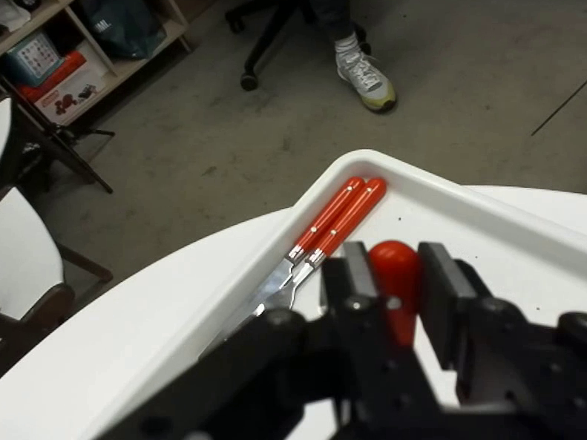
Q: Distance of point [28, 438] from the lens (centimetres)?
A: Around 47.3 cm
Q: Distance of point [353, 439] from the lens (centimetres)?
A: Around 9.1 cm
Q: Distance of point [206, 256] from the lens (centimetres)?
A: Around 52.3 cm
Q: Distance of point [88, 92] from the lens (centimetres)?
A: Around 206.6 cm
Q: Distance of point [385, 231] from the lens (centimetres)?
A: Around 46.7 cm
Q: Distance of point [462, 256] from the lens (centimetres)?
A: Around 42.4 cm
